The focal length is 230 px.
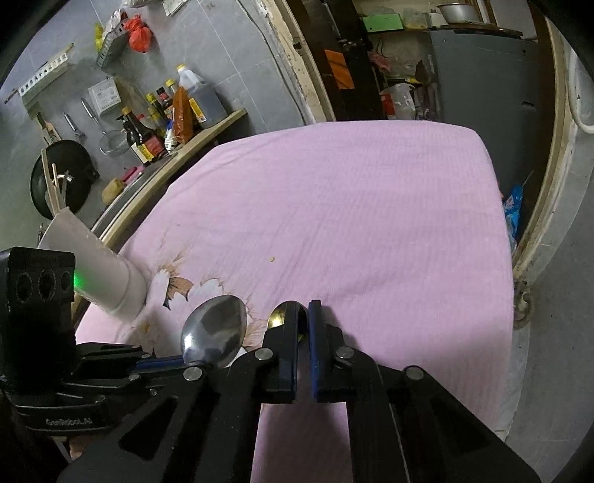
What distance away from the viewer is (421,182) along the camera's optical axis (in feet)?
0.517

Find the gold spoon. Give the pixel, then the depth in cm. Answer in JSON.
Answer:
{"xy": [280, 316], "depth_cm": 11.5}

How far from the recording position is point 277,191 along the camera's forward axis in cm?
21.4

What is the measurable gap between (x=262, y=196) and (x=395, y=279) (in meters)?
0.150

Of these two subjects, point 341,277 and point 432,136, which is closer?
point 341,277

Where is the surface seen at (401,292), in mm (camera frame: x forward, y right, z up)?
(114, 56, -23)

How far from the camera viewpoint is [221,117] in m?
0.600

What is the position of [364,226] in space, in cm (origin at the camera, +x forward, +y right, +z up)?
(15.2, 4.5, 1.7)

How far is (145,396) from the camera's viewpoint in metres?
0.083

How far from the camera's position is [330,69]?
0.525 m

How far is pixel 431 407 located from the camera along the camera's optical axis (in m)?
0.048

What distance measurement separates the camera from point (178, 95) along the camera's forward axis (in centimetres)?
51.6

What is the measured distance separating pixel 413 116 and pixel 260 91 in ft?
3.454

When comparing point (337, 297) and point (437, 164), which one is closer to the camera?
point (337, 297)

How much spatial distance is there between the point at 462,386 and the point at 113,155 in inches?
45.33

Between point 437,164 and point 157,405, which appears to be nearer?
point 157,405

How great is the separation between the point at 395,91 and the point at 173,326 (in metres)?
1.537

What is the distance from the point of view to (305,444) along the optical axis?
0.265ft
